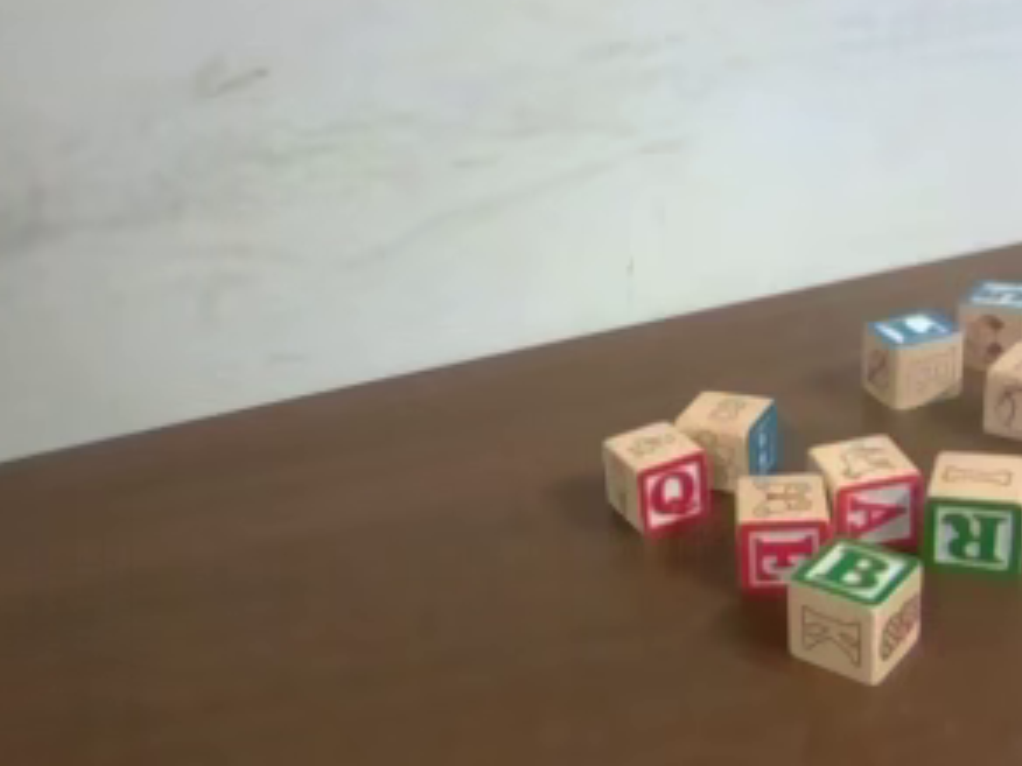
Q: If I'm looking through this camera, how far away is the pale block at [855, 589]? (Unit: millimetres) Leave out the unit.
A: 345
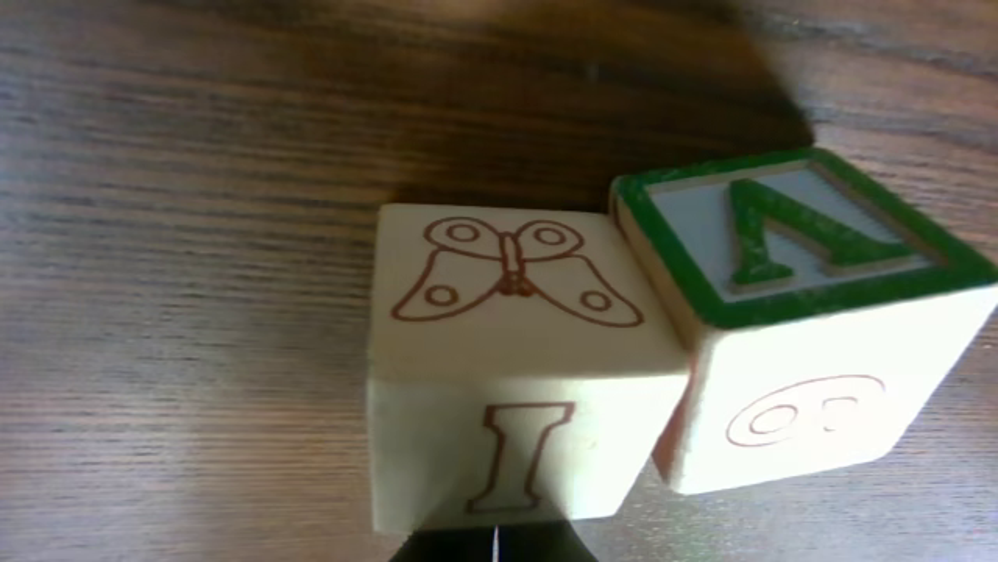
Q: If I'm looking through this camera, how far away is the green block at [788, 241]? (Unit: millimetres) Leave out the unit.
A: 53
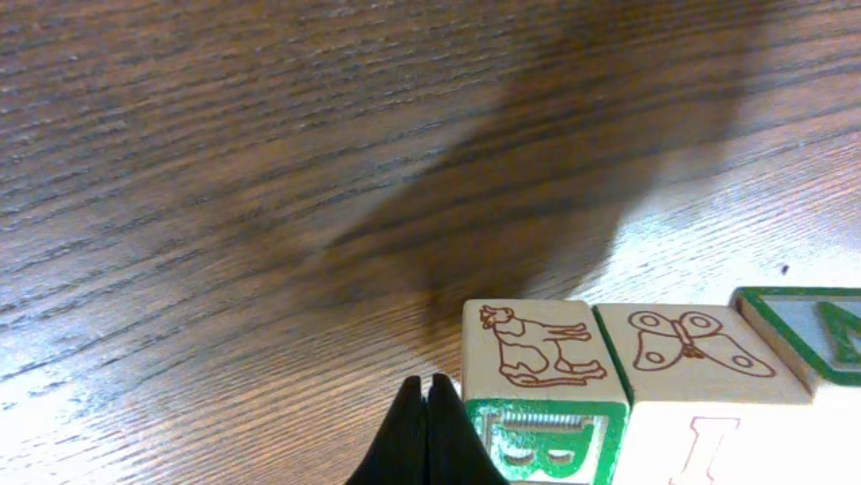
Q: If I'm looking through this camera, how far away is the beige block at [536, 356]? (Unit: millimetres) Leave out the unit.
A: 87
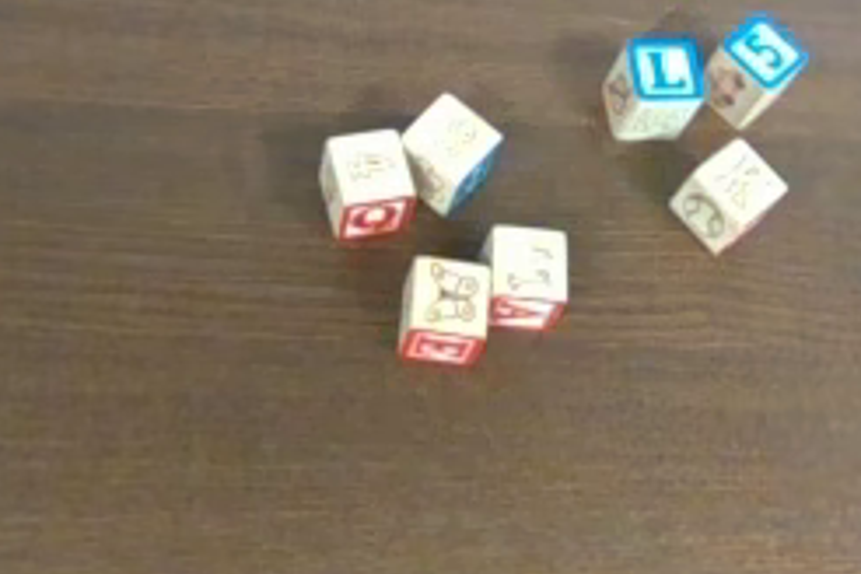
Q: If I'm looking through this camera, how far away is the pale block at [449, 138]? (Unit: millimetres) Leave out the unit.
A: 456
